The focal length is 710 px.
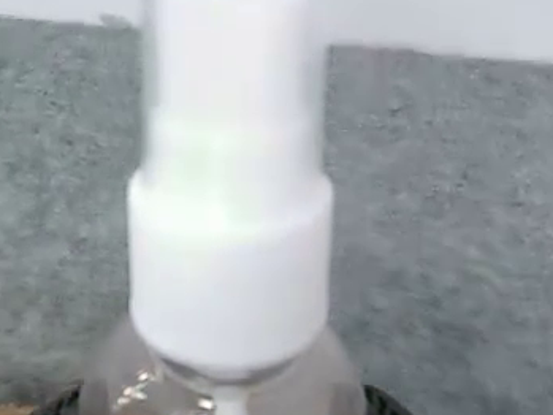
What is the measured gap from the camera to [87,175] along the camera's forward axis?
0.29 metres

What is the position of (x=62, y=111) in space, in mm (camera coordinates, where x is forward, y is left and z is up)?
(317, 95, 42)

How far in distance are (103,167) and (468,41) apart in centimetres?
20.0

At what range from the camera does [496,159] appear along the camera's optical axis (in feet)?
1.03

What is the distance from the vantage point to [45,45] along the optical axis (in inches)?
13.44

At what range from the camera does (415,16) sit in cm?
37.2

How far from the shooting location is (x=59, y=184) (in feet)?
0.95

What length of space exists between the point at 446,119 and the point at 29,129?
7.25 inches

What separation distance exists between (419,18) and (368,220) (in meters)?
0.14

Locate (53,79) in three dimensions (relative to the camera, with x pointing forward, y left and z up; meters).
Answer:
(0.330, 0.102, 0.058)

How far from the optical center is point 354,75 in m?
0.34

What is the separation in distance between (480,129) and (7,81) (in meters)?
0.21

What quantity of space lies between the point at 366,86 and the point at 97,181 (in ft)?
0.43

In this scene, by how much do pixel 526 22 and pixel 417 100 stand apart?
0.272 ft

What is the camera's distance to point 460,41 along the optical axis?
380mm

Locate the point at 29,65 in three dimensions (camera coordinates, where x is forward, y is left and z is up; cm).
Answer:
(33.3, 11.4, 6.5)

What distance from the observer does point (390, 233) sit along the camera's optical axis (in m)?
0.28

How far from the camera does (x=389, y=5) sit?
0.37 metres
